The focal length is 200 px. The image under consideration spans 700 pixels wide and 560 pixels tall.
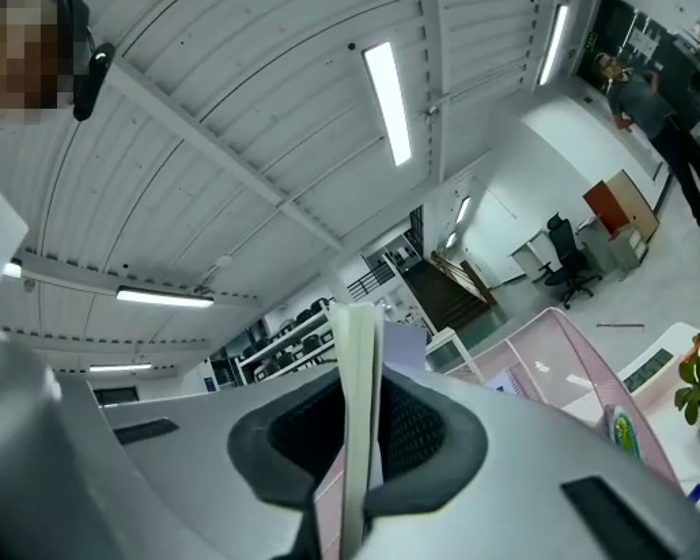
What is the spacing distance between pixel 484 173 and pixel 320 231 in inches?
136.28

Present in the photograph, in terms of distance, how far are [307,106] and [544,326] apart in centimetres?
200.1

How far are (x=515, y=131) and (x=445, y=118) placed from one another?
1440 millimetres

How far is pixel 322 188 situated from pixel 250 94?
1.329 meters

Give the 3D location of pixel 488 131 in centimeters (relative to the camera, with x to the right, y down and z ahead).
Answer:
(233.5, -250.3, 250.3)

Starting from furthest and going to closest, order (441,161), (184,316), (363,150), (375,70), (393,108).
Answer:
(184,316) → (441,161) → (363,150) → (393,108) → (375,70)

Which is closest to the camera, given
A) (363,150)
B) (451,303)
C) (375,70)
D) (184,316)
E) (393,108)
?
(375,70)

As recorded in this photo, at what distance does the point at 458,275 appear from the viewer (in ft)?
15.919

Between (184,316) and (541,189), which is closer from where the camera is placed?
(541,189)

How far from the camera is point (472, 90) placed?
1.700 metres

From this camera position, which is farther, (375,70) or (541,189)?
(541,189)

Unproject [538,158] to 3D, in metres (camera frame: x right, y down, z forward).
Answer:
(2.758, -1.740, 1.982)

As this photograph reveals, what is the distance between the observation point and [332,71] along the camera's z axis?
3.780ft

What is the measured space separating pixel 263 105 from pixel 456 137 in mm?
2746

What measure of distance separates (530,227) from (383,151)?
316.2 centimetres

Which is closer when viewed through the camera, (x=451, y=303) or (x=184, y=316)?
(x=184, y=316)

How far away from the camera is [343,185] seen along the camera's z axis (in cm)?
243.4

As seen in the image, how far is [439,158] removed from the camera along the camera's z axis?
8.057ft

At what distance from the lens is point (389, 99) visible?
1.186 m

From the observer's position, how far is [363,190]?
2.707 meters

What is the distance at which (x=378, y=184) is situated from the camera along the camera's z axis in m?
2.716

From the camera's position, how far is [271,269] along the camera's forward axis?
10.839 ft

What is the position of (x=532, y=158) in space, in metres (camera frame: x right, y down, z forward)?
(2.734, -1.793, 2.091)
